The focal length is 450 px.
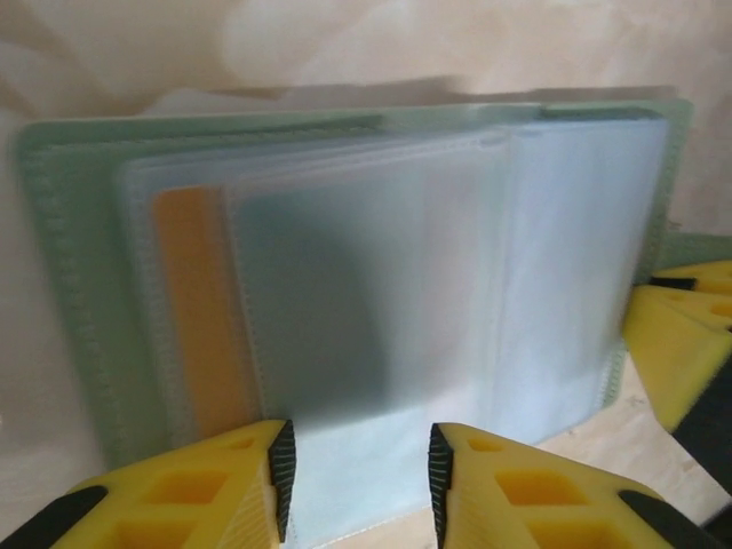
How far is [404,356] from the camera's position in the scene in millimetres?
103

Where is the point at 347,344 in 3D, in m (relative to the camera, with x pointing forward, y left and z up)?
(0.095, 0.002, -0.014)

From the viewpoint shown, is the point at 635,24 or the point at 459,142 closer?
the point at 459,142

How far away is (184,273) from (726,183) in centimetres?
18.2

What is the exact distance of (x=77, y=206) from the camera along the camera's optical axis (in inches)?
2.74

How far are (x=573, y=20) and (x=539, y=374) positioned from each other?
9.2 cm

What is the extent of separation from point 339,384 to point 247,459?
0.096ft

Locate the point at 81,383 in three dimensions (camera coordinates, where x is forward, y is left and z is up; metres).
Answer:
(0.079, 0.049, -0.019)

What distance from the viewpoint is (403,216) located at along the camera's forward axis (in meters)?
0.091

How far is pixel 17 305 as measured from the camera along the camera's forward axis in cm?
7.1

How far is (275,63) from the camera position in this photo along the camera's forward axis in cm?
7.6

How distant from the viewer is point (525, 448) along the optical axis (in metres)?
0.077

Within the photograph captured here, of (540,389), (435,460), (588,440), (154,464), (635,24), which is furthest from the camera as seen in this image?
(588,440)

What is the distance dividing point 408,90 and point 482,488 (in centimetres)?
7.3

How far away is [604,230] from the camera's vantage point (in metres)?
0.124

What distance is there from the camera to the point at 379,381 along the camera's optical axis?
0.335ft
